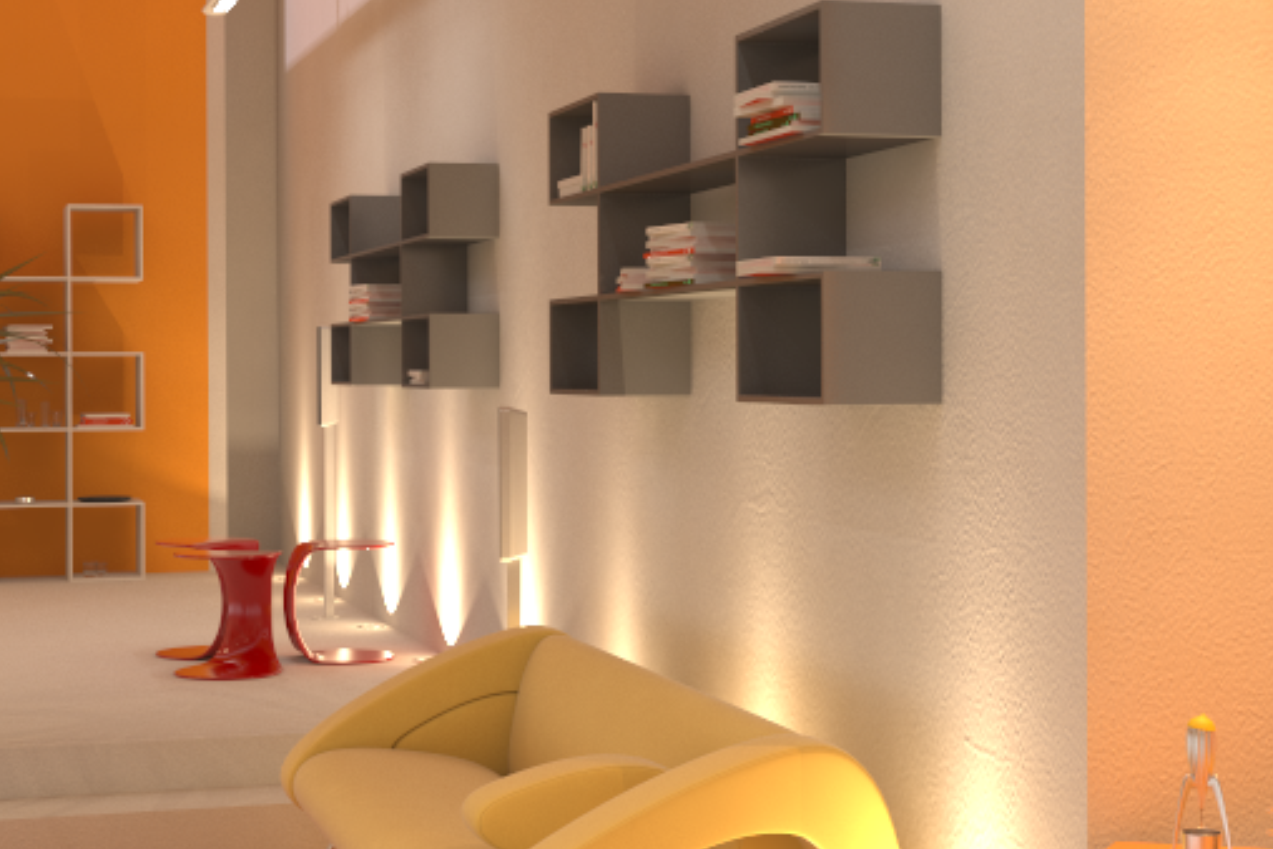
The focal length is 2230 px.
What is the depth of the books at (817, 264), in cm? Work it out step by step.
Edges: (736, 267), (880, 261)
Physical span: about 29.7 cm
Span in the image = sqrt((880 - 736)^2 + (267 - 261)^2) = 144 px
Distance from the camera = focal length * physical span / span in the image = 2230 * 29.7 / 144 = 459.9 cm
